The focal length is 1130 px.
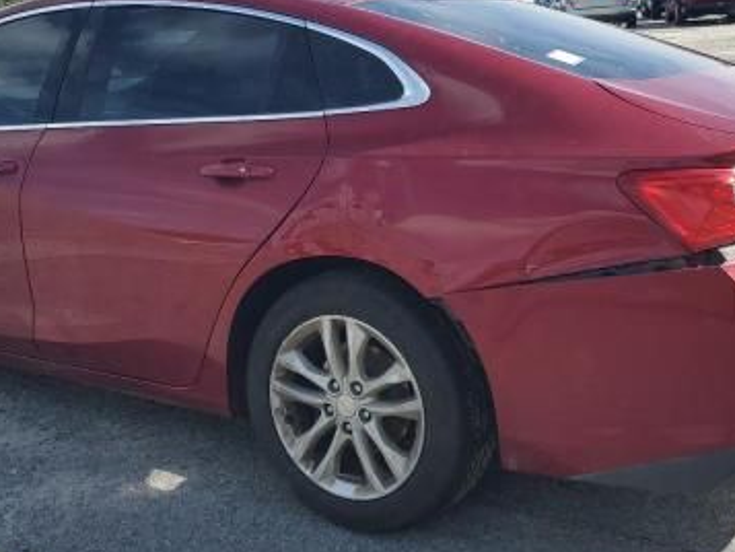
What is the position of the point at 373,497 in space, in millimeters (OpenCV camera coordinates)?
(17, 641, 3315)

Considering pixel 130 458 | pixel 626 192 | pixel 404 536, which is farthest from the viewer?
pixel 130 458

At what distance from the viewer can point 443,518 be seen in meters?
3.45

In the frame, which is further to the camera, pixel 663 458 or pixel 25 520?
pixel 25 520

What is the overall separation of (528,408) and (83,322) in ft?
5.39

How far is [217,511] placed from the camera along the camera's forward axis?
139 inches

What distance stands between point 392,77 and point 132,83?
1.04 metres

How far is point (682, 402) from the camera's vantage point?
284 cm

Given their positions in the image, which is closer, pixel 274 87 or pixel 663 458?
pixel 663 458

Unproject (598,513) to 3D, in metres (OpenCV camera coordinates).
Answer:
(0.70, 0.72, 3.50)

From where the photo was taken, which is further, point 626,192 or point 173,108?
point 173,108

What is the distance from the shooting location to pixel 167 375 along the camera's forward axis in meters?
3.73

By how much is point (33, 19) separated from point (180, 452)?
1689mm

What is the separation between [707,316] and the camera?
2.76 meters

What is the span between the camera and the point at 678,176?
9.14 feet

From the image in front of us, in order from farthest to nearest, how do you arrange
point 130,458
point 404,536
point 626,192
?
point 130,458 → point 404,536 → point 626,192

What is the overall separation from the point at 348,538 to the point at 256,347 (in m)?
0.63

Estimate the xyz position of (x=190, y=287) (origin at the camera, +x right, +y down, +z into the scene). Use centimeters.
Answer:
(-56, 4, 355)

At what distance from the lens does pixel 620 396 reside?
290cm

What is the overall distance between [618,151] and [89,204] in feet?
5.91

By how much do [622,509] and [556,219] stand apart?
1114mm

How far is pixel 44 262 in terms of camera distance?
392 centimetres

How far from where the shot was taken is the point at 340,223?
3174mm
